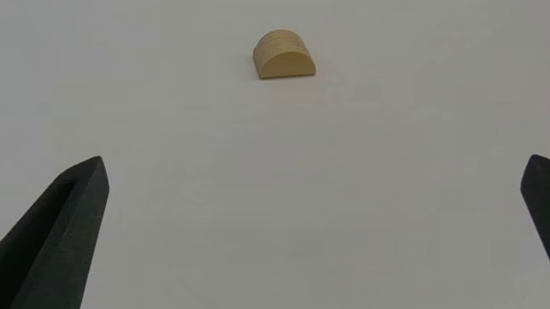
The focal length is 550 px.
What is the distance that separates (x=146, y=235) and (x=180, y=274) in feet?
0.107

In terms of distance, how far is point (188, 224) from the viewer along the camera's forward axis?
29.4cm

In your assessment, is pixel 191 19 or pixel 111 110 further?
pixel 191 19

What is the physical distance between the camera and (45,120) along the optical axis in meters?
0.361

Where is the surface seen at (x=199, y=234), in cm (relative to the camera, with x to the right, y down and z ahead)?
(-4.0, 4.2, 28.9)

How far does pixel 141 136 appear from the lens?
0.349m

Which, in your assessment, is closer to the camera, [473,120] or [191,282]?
[191,282]

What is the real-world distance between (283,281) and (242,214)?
4.9cm

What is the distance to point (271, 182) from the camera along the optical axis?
1.043 ft

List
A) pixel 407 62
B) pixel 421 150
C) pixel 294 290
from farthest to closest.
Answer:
pixel 407 62 → pixel 421 150 → pixel 294 290

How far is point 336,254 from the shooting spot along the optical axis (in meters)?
0.277

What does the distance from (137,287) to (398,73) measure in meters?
0.244

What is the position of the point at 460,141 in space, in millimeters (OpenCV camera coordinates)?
(116, -8, 346)

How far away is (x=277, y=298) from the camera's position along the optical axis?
259 mm

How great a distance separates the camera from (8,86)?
39.1 cm

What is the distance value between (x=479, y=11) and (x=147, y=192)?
332 mm

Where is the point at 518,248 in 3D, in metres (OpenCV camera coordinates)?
(0.124, 0.048, 0.280)

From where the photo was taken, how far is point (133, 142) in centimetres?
34.4

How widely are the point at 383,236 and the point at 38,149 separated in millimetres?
215

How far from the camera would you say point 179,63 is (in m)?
0.416

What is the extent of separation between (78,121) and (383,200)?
0.202 m

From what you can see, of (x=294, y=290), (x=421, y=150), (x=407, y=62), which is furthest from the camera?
(x=407, y=62)

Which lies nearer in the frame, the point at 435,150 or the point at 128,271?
the point at 128,271
